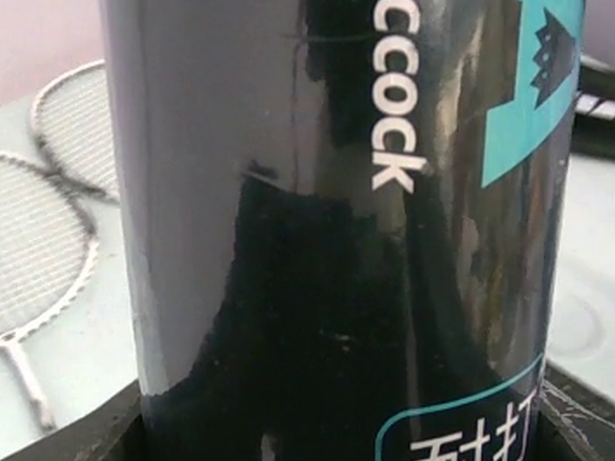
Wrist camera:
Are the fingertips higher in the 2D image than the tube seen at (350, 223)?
No.
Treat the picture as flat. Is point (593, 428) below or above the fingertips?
Below.
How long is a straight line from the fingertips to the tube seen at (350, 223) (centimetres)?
7.7 cm.
